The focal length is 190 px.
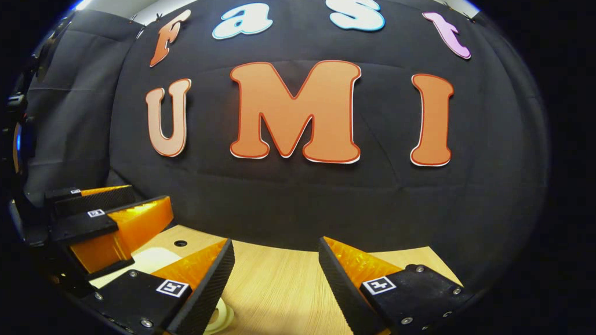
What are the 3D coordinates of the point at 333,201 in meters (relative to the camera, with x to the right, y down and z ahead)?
(0.099, 0.106, 0.516)

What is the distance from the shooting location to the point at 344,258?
11.3cm

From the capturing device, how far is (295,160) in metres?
0.496

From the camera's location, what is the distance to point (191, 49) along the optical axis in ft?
1.540

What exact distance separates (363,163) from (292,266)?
409 millimetres

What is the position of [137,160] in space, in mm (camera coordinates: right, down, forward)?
(-625, -37, 561)

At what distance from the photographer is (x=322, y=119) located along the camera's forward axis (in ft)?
1.484

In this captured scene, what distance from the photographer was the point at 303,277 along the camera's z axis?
480 millimetres

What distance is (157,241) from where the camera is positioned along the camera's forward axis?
53.2 cm

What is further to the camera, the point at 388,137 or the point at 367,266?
the point at 388,137

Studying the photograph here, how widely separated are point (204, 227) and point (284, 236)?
303mm

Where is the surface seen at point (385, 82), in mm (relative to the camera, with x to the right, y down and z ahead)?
(241, -254, 430)

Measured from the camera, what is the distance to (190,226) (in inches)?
24.38

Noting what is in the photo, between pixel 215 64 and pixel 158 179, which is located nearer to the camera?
pixel 215 64

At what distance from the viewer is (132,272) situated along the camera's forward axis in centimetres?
5.6

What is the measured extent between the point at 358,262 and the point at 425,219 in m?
0.562

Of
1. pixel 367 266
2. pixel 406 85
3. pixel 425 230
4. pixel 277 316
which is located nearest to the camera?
pixel 367 266

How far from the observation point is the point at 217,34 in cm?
45.0

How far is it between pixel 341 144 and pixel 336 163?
0.057 meters

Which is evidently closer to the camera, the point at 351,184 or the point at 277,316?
the point at 277,316

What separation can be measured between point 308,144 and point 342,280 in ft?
1.328

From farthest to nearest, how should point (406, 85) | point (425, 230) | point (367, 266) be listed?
point (425, 230) > point (406, 85) > point (367, 266)

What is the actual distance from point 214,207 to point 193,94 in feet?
1.398
